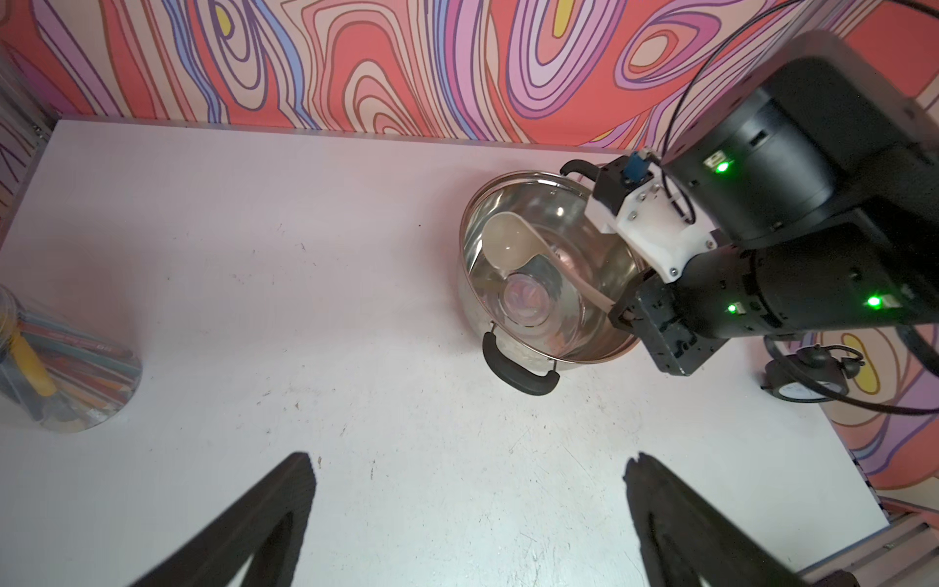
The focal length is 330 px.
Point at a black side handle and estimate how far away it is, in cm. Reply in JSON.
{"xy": [533, 384], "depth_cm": 31.6}
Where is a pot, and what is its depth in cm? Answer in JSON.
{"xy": [549, 323], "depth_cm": 49.4}
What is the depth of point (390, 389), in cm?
40.1
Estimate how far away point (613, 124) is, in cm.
71.9
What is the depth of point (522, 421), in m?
0.422
